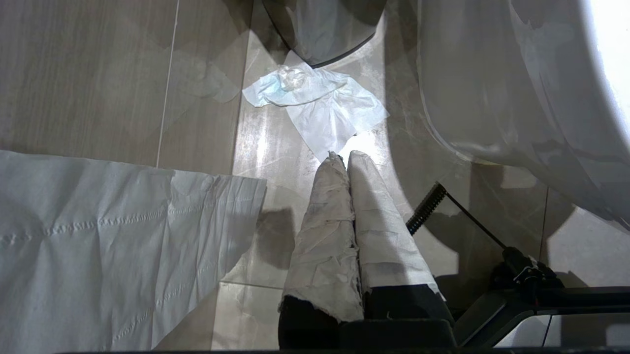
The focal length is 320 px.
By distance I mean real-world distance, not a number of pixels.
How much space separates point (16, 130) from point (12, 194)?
0.537ft

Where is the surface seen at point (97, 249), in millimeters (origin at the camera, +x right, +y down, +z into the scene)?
(-90, 28, 129)

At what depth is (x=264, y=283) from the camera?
63.7cm

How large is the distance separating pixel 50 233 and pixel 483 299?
49.9 centimetres

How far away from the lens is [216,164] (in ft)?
1.797

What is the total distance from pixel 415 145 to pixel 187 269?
1.729ft

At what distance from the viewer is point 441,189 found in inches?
25.44

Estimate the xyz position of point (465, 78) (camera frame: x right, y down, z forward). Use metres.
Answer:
(0.222, -0.153, 0.477)

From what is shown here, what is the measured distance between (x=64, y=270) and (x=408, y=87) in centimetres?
64.0

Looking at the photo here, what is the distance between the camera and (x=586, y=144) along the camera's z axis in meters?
0.229

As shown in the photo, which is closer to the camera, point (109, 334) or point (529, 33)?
point (109, 334)

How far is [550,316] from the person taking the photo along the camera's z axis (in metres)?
0.380

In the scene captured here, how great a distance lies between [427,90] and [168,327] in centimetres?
58.3

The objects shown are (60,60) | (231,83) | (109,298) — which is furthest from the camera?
(231,83)

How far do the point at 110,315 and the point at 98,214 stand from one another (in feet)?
0.166

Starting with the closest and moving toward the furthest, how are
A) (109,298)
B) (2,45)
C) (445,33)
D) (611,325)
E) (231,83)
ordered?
(109,298) → (2,45) → (611,325) → (445,33) → (231,83)

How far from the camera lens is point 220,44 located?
0.501 m

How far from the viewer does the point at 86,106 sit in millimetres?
258

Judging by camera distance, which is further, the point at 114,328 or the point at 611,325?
the point at 611,325

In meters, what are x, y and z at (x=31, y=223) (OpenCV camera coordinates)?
(-0.089, 0.013, 0.098)

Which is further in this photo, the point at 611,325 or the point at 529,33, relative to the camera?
the point at 611,325

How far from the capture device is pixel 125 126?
304 millimetres

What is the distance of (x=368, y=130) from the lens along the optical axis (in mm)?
645
